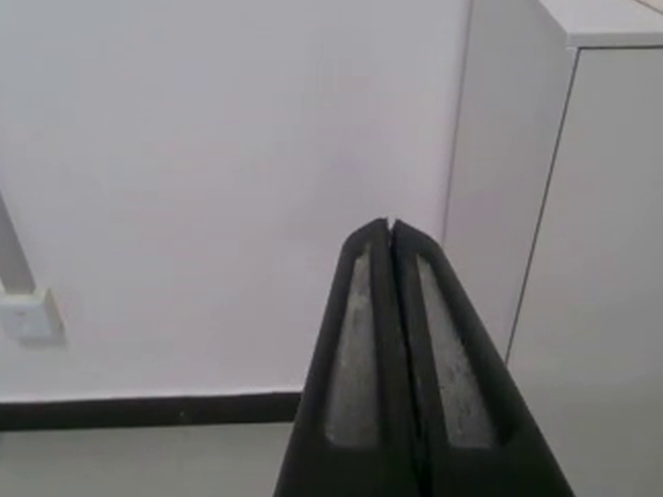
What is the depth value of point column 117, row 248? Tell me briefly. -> From the lens, point column 117, row 248 is about 27.3 in away.
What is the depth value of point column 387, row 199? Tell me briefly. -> From the lens, point column 387, row 199 is about 26.6 in away.
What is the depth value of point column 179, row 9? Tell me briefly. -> From the lens, point column 179, row 9 is about 21.9 in away.
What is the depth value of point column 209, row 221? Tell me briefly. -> From the lens, point column 209, row 221 is about 26.8 in away.
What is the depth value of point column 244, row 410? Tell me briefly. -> From the lens, point column 244, row 410 is about 33.3 in away.
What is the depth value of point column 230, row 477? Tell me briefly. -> From the lens, point column 230, row 477 is about 32.1 in away.
